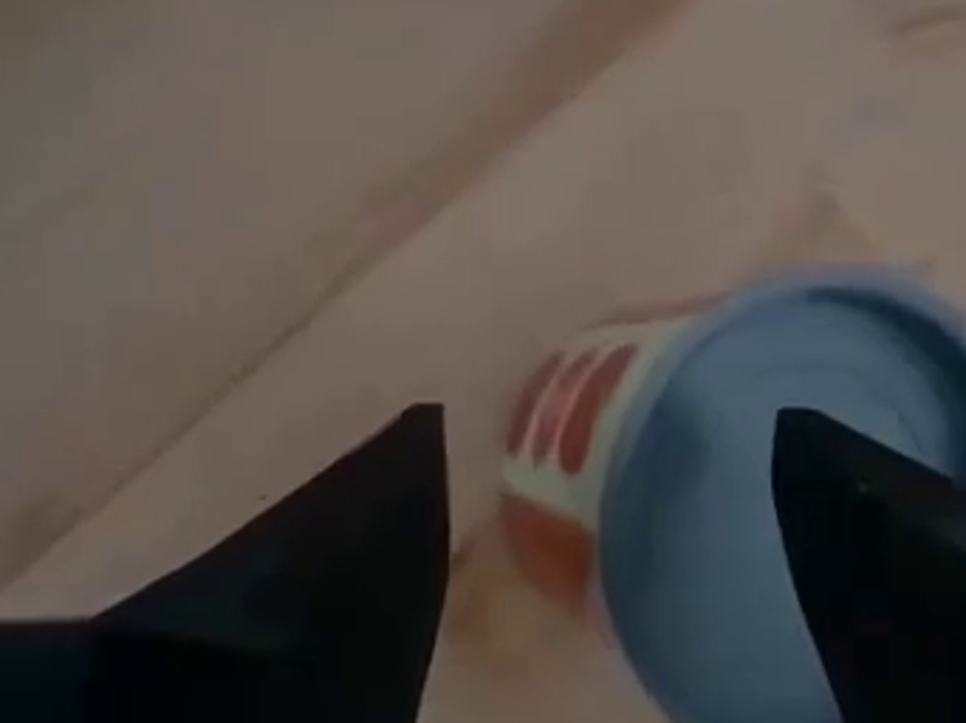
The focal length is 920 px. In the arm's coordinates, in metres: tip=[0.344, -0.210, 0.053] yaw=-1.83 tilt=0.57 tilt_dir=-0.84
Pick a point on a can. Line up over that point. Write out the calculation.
Can: at (721, 490)
Where the gripper would land: (617, 452)
Gap right in the image: about 0.014 m
Gap up in the image: about -0.006 m
Image right, in the arm's axes = (cos(yaw), sin(yaw)) = (cos(-1.83), sin(-1.83)) = (-0.256, -0.967)
Image up, in the arm's axes = (-sin(yaw), cos(yaw)) = (0.967, -0.256)
Move = gap right * image right + gap up * image up = 0.014 * (-0.256, -0.967) + (-0.006) * (0.967, -0.256) = (-0.009, -0.012) m
New position = tip + move = (0.344, -0.210) + (-0.009, -0.012) = (0.335, -0.222) m
Length of the move = sqrt((-0.009)^2 + (-0.012)^2) = 0.015 m
Lined up to begin with (within 0.02 m)? 0.015 < 0.02, so yes
